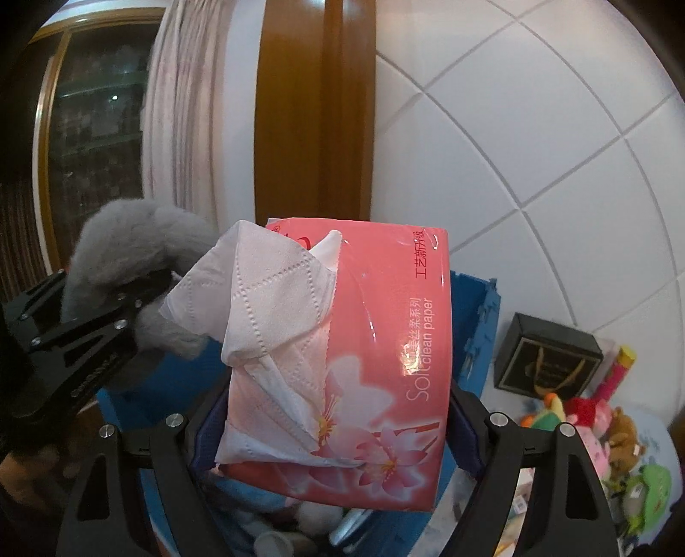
Give the depth of the point at (x=404, y=312) relative to the camera.
a: 9.6cm b: 19.7cm

a

How far is the point at (x=408, y=178) located from the point at (x=325, y=497)?
a: 109.8cm b: 77.5cm

b

In this picture, how far from the camera is the point at (x=382, y=312)?
a: 9.6cm b: 16.6cm

a

I'd like to know how much farther the point at (x=365, y=238) is than the point at (x=304, y=375) from where the camera is.
a: 5.1cm b: 2.5cm

b

What's the camera's distance to the point at (x=448, y=181)?
a: 36.6cm b: 109.4cm c: 63.3cm

c

Depth estimate for the point at (x=325, y=497), please.
a: 7.6cm b: 12.0cm

a

So how far away from us is the point at (x=408, y=178) in this picture?
a: 69.8cm b: 116.1cm c: 42.0cm

a

